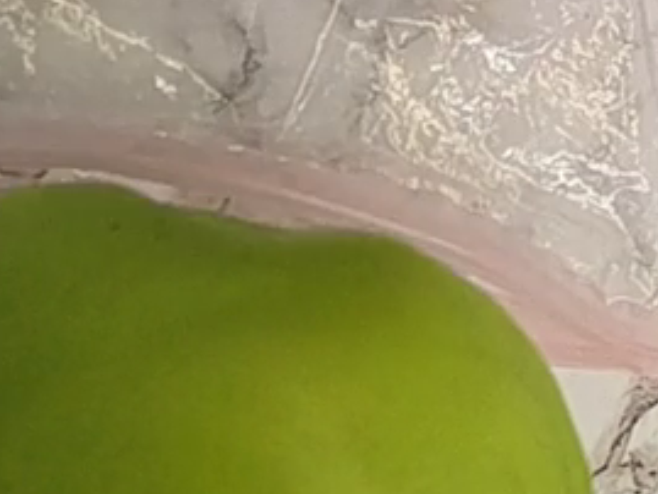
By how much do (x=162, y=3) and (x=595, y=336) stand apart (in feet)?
0.528

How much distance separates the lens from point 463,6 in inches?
8.51

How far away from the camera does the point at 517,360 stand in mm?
74

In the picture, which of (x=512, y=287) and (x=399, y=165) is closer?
(x=399, y=165)

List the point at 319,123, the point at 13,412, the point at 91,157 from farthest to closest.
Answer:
the point at 319,123
the point at 91,157
the point at 13,412

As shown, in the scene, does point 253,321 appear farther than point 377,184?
No

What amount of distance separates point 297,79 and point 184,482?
5.65 inches

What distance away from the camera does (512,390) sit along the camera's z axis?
0.070 metres

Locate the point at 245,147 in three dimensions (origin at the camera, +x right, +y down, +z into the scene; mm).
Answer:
(-18, -22, 180)

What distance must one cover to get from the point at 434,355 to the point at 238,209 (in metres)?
0.117

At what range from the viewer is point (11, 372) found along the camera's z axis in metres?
0.060

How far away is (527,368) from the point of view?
0.075m

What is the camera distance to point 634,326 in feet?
0.846

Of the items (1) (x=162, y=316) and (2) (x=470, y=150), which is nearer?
(1) (x=162, y=316)

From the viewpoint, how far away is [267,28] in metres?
0.183

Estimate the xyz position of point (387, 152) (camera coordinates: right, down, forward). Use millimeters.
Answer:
(14, -23, 202)

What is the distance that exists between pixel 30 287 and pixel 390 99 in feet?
0.482

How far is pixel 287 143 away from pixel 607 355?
130 millimetres

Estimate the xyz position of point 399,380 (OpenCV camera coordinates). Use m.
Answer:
(0.006, 0.010, 0.063)

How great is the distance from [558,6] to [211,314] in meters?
0.208

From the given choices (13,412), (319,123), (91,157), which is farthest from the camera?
(319,123)

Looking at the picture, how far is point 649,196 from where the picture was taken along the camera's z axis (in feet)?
0.860

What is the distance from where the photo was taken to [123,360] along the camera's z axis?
0.196ft
